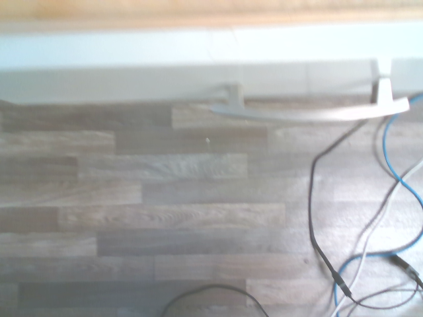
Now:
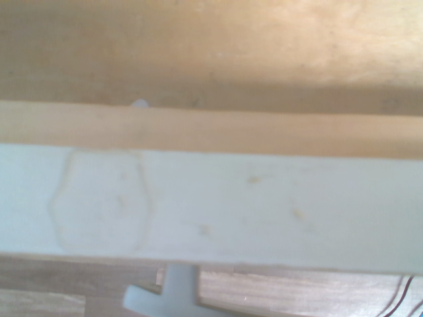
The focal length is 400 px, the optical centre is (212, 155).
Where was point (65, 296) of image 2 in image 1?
[97, 133]
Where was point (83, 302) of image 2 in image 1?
[113, 135]
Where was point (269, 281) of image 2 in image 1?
[266, 107]
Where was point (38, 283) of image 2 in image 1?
[72, 124]
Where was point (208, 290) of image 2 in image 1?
[215, 118]
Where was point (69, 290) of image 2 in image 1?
[100, 128]
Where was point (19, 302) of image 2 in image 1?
[58, 140]
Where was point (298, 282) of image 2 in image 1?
[289, 105]
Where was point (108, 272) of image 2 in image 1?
[130, 110]
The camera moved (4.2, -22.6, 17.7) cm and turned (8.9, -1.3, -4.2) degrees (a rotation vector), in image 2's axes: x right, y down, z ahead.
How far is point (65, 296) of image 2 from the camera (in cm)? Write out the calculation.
Same point in image 1: (97, 133)
Lens distortion: small
With the camera's turn undone = (97, 133) rotated by (-8.9, 1.3, 4.2) degrees = (106, 187)
Shift in y = 187 - 296 = -109 px
Pixels from centre = 187 - 155 = 32 px
Depth = (focal length * move down - pixels from centre * move ahead) / shift = (400 * (-22.6) - 32 * 17.7) / (-109) = (-9040 - 566.4) / (-109) = -9606.4 / (-109) = 88.1 cm
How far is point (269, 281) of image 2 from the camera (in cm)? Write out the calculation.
Same point in image 1: (266, 107)
Lens distortion: small
With the camera's turn undone = (266, 107) rotated by (-8.9, 1.3, 4.2) degrees = (276, 174)
Shift in y = 174 - 281 = -107 px
Pixels from centre = 174 - 155 = 19 px
Depth = (focal length * move down - pixels from centre * move ahead) / shift = (400 * (-22.6) - 19 * 17.7) / (-107) = (-9040 - 336.3) / (-107) = -9376.3 / (-107) = 87.6 cm
